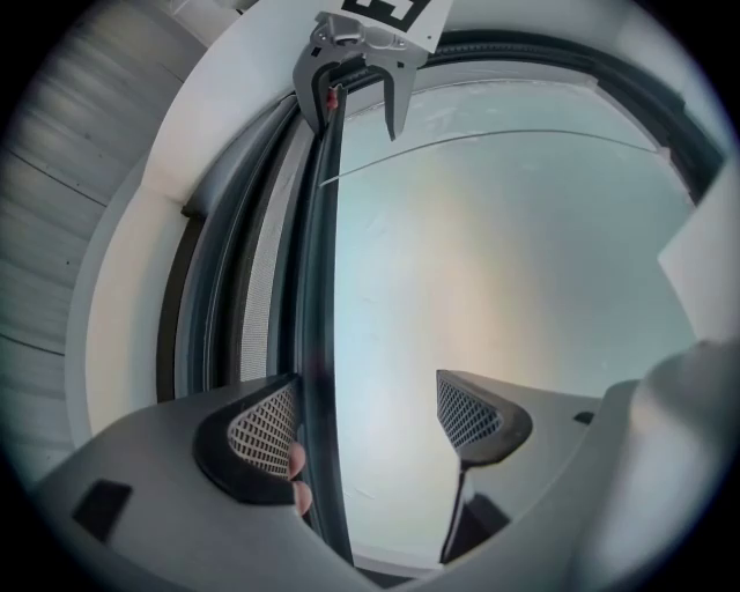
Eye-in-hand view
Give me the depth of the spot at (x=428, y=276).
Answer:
~134 millimetres
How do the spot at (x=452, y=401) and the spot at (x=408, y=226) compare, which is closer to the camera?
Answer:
The spot at (x=452, y=401)
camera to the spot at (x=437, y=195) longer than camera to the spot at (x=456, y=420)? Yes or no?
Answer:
Yes
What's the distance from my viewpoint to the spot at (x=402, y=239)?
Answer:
~145 millimetres
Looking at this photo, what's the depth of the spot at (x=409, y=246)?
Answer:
~143 millimetres
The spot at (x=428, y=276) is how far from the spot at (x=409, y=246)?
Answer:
~30 millimetres
